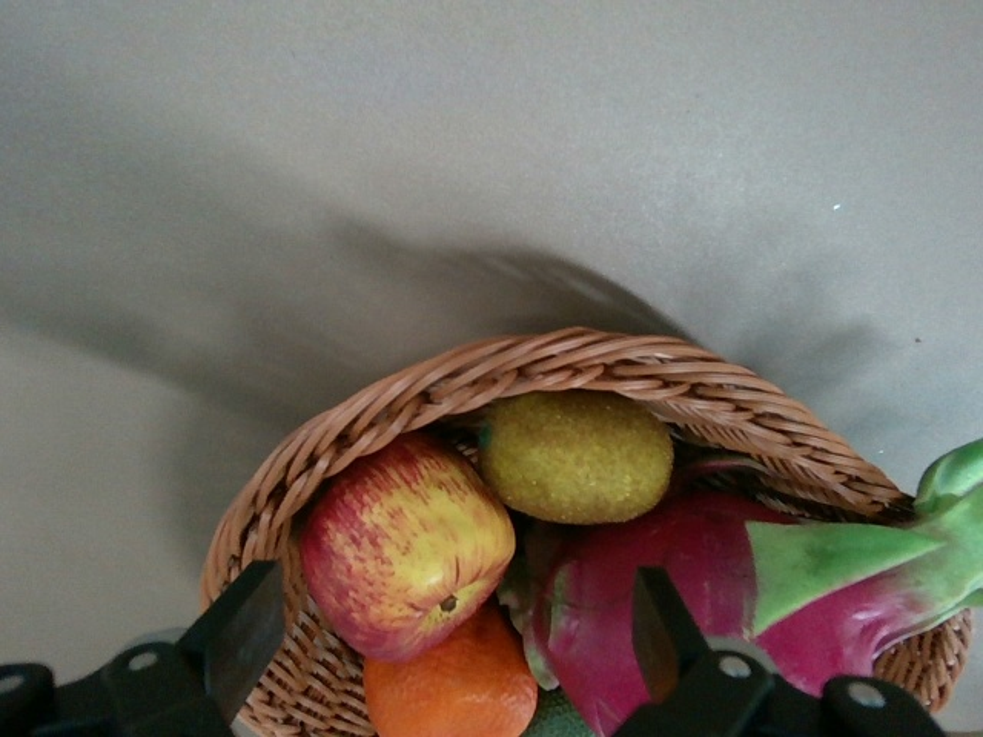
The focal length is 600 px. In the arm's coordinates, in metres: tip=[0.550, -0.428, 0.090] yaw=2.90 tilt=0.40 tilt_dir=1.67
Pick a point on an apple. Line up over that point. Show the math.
Apple: at (409, 547)
Where the gripper would land: (453, 555)
Gap right in the image ≈ -0.014 m
Gap up in the image ≈ 0.005 m
Image right, in the arm's axes = (cos(yaw), sin(yaw)) = (cos(2.90), sin(2.90)) = (-0.971, 0.239)
Image up, in the arm's axes = (-sin(yaw), cos(yaw)) = (-0.239, -0.971)
Move = gap right · image right + gap up · image up = -0.014 · (-0.971, 0.239) + 0.005 · (-0.239, -0.971) = (0.012, -0.008) m
Goal = tip + move = (0.550, -0.428) + (0.012, -0.008) = (0.562, -0.436) m
Distance to move = √(0.012² + (-0.008)²) = 0.014 m
Lined up before moving (within 0.02 m)? 0.014 < 0.02, so yes
